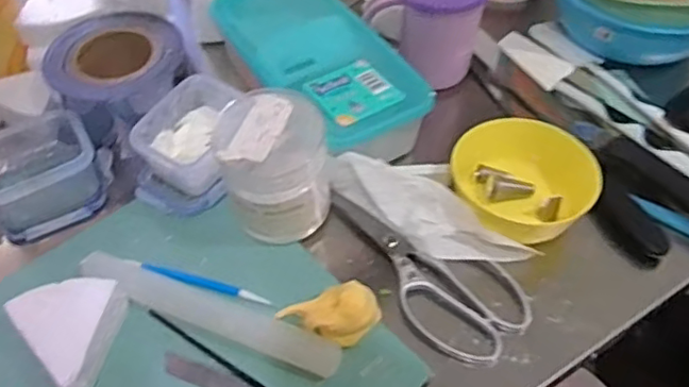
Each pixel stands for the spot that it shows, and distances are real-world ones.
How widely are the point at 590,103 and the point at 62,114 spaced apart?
1.683ft

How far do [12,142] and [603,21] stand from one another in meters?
0.598

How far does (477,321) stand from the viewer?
0.500 metres

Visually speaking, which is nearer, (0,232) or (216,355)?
(216,355)

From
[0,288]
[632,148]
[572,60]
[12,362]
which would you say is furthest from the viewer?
[572,60]

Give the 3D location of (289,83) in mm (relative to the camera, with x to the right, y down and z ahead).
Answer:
(-52, -104, 580)

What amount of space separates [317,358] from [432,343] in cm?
8.9

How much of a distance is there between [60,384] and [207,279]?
0.456 feet

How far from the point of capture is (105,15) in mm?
612

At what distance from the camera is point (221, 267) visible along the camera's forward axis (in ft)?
1.706

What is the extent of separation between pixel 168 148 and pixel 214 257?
0.115 metres

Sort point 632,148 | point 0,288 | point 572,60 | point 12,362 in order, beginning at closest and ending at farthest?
point 12,362 → point 0,288 → point 632,148 → point 572,60

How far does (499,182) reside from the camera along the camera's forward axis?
568 mm

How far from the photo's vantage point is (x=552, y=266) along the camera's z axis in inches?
21.86

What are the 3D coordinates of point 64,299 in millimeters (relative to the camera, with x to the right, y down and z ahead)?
(-209, 79, 446)

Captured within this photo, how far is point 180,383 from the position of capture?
0.457 metres

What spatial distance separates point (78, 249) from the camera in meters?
0.525

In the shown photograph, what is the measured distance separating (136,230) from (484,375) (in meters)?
0.312

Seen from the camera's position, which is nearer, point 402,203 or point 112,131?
point 402,203

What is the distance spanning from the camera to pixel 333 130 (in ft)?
1.737

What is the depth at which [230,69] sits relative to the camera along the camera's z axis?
706 millimetres

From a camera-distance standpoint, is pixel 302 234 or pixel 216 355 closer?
pixel 216 355

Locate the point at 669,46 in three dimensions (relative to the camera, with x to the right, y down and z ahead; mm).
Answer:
(327, -150, 664)
